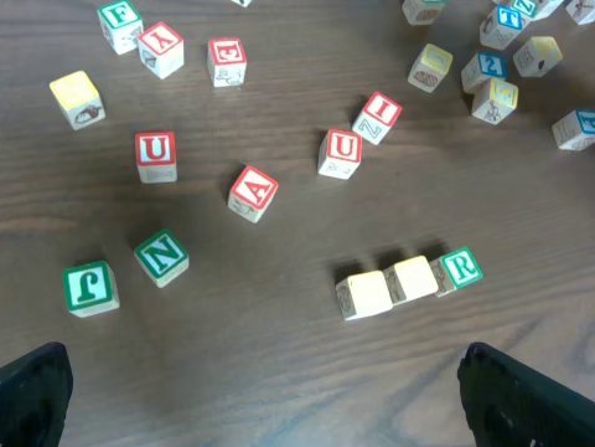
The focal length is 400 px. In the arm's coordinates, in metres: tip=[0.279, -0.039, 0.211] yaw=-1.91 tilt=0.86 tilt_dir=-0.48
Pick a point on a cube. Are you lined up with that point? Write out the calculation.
Cube: at (89, 281)
Where the gripper would land if it went straight down: (210, 383)
Offset right in the picture ≈ -0.087 m
Offset up in the picture ≈ 0.063 m
Picture right, in the arm's axes = (cos(yaw), sin(yaw)) = (cos(-1.91), sin(-1.91)) = (-0.333, -0.943)
Picture up, in the arm's axes = (-sin(yaw), cos(yaw)) = (0.943, -0.333)
Move = offset right * picture right + offset up * picture up = -0.087 * (-0.333, -0.943) + 0.063 * (0.943, -0.333) = (0.088, 0.061) m
New position = tip + move = (0.279, -0.039) + (0.088, 0.061) = (0.367, 0.022) m
Distance to move = sqrt(0.088^2 + 0.061^2) = 0.107 m
Lined up (within 0.02 m)? 0.107 >= 0.02, so no
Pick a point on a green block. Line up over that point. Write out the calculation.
Green block: at (161, 253)
Where the gripper would land if it went straight down: (210, 383)
Offset right in the picture ≈ -0.042 m
Offset up in the picture ≈ 0.085 m
Picture right, in the arm's axes = (cos(yaw), sin(yaw)) = (cos(-1.91), sin(-1.91)) = (-0.333, -0.943)
Picture up, in the arm's axes = (-sin(yaw), cos(yaw)) = (0.943, -0.333)
Move = offset right * picture right + offset up * picture up = -0.042 * (-0.333, -0.943) + 0.085 * (0.943, -0.333) = (0.094, 0.011) m
New position = tip + move = (0.279, -0.039) + (0.094, 0.011) = (0.373, -0.028) m
Distance to move = sqrt(0.094^2 + 0.011^2) = 0.095 m
Lined up already (within 0.02 m)? 0.095 >= 0.02, so no
